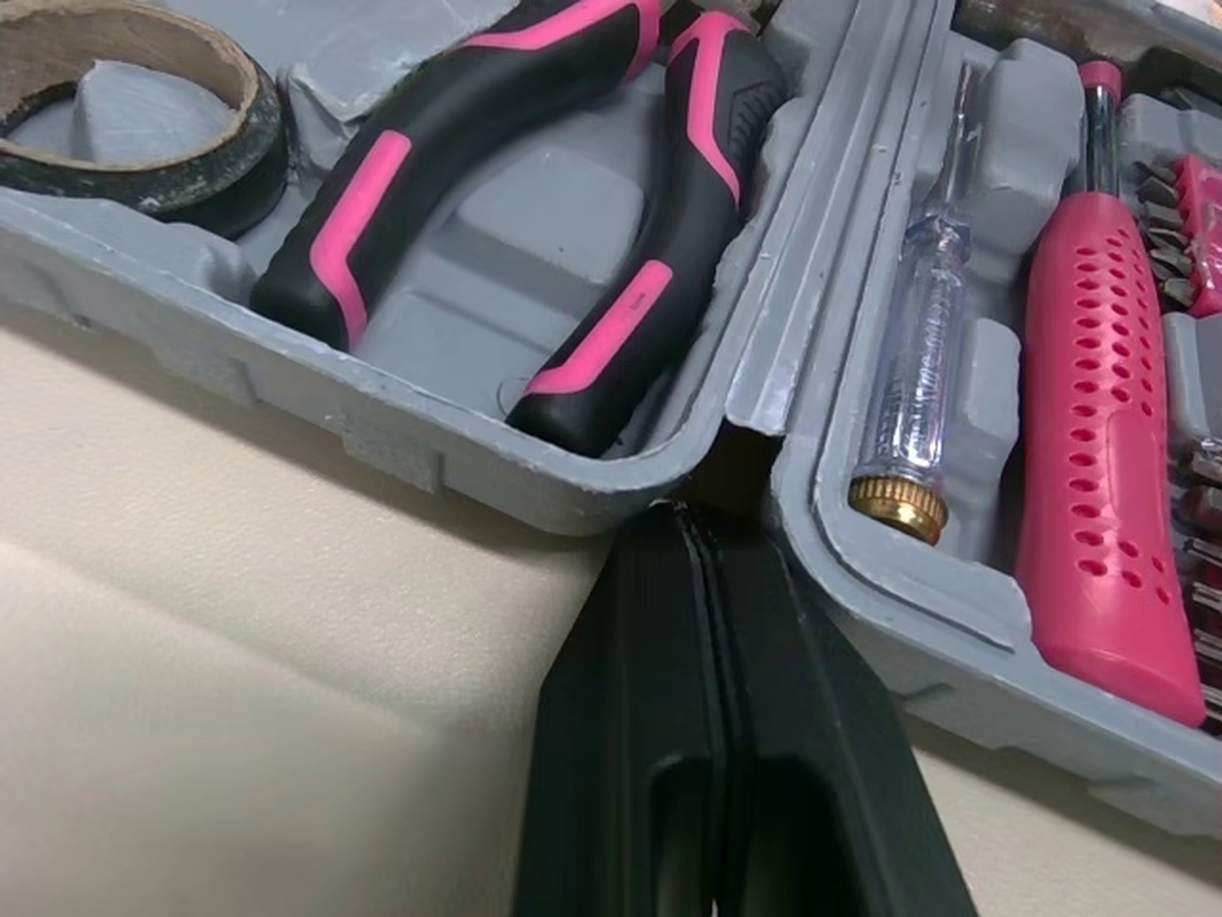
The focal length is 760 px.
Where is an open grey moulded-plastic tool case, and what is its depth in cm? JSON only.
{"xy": [438, 459], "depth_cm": 8.6}
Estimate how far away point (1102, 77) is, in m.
0.17
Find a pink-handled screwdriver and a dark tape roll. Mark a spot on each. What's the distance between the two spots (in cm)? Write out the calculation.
Pink-handled screwdriver: pixel (1100, 438), depth ≈ 10.4 cm
Dark tape roll: pixel (132, 94), depth ≈ 10.6 cm
Gap in the image plane ≈ 14.5 cm
Depth gap = 10.6 − 10.4 = 0.2 cm
Distance = √(gap in the image plane² + depth gap²) = √(14.5² + 0.2²) = 14.5 cm
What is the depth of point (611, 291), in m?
0.10
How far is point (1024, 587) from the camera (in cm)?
9.5
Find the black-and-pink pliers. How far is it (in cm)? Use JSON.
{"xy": [653, 256], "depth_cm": 10.2}
